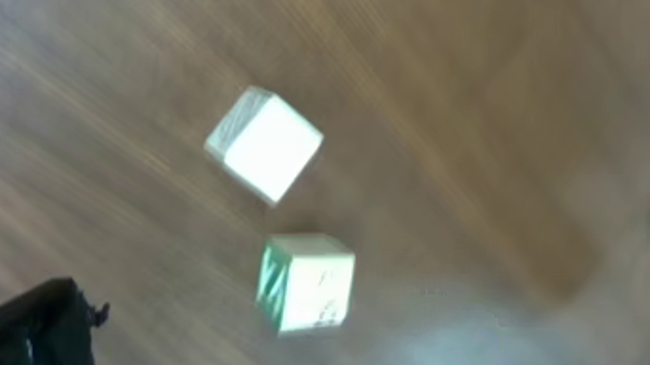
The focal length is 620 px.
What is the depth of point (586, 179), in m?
0.389
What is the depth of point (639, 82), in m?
0.405
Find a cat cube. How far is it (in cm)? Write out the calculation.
Pixel: (265, 139)
Opposite edges: (228, 113), (299, 170)
Size in the image = √((299 - 228)² + (170 - 113)²) = 91 px
True size ≈ 3.7 cm
Distance = focal length × true size / size in the image = 620 × 3.7 / 91 = 25.2 cm
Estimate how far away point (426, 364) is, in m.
0.336
